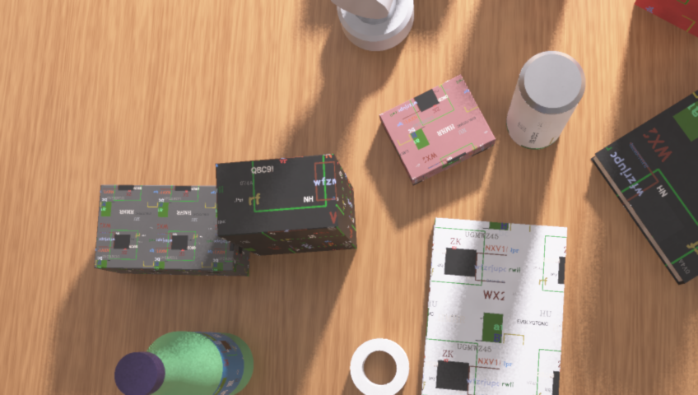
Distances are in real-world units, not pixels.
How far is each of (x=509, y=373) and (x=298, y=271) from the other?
0.712 feet

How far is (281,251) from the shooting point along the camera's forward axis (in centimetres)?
77.7

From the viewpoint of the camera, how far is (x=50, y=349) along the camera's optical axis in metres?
0.810

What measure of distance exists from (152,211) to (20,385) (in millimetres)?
227

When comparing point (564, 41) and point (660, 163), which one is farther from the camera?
point (564, 41)

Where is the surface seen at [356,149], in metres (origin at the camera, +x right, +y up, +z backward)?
(0.008, 0.047, -0.811)

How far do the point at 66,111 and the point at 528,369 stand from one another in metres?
0.521

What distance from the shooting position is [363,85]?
2.694 ft

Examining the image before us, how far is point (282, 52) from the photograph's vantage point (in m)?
0.836

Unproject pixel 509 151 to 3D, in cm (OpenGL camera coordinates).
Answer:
(15.3, 4.4, -79.5)

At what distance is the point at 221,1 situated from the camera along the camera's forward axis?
0.852 meters

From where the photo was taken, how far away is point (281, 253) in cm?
79.1

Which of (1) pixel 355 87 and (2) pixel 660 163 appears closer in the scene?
(2) pixel 660 163

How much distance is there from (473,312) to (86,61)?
0.466 meters

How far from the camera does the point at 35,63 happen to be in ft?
2.830

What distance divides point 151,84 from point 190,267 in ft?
0.701

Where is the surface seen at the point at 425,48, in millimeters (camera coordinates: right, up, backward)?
(75, 147, -821)

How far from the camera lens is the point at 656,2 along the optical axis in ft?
2.555

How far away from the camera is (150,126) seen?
0.838 metres

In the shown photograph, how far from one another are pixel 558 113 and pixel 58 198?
49.5 centimetres
